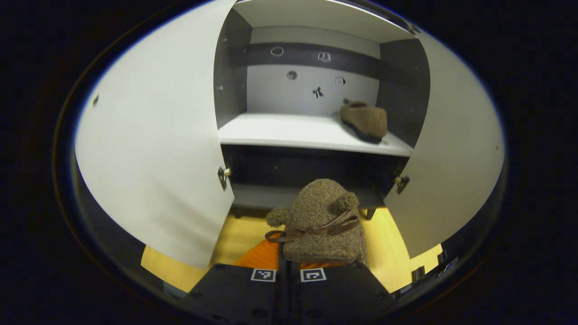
### From the viewpoint of this shot, is the surface at x=376, y=141 under 20 centimetres away? Answer yes or no.
no

### I'd like the distance from the camera to the surface at x=258, y=225. No need to be exact.
Depth: 43 centimetres.

### Determine the distance from the surface at x=376, y=141 to the surface at x=191, y=243. No need to be exact.
Around 41 centimetres.

### Out of the surface at x=339, y=64 and the surface at x=191, y=243, which one is the farther away?
The surface at x=339, y=64.

### For this image, is the surface at x=296, y=180 less than 100 centimetres away from the camera? Answer yes or no.
yes

### If I'm looking through this camera, how far away is the surface at x=212, y=215? No need to be exact.
Maybe 25 centimetres.

### i need the depth for the surface at x=370, y=252
No need to be exact.
It's 32 centimetres away.

